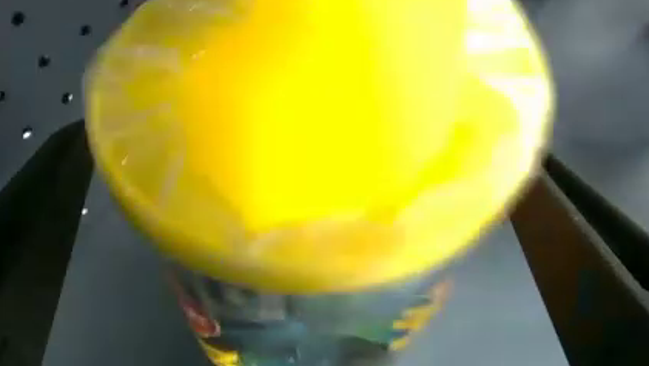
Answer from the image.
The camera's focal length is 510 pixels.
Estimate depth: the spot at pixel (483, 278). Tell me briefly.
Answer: Approximately 27.6 centimetres.
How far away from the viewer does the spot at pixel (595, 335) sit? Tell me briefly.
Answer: 9.6 centimetres.
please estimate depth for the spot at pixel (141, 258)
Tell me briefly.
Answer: About 27.8 centimetres.
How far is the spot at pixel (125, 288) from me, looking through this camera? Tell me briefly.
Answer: Somewhere near 26.9 centimetres.
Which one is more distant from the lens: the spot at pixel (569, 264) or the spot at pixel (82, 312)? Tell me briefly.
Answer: The spot at pixel (82, 312) is deeper.
